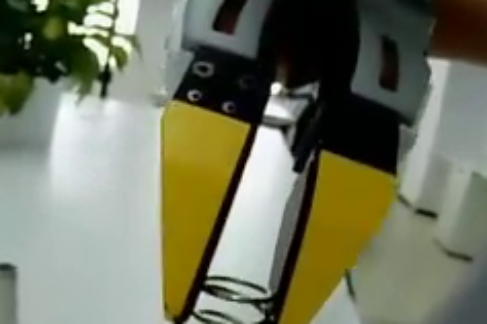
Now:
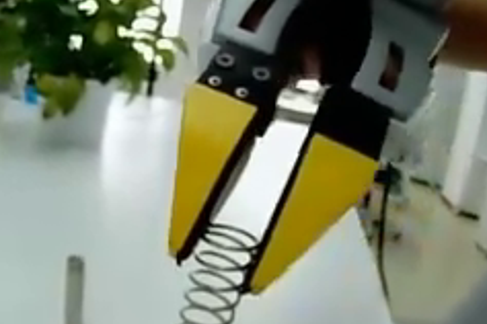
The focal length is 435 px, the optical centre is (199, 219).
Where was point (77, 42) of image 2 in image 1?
[26, 40]
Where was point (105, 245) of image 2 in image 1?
[48, 251]
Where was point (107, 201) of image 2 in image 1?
[54, 204]
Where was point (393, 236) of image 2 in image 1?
hidden
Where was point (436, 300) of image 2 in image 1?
[398, 298]
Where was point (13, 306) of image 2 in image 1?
out of view
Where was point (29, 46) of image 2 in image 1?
out of view
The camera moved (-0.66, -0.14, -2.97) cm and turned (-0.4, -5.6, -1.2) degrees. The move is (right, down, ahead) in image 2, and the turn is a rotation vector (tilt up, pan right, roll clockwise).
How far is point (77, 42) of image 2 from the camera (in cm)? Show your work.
Match in image 1: (26, 40)
Lens distortion: too large to triangulate
Depth: about 70.0 cm
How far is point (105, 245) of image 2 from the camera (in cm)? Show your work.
Match in image 1: (48, 251)
Lens distortion: too large to triangulate
Depth: about 40.6 cm
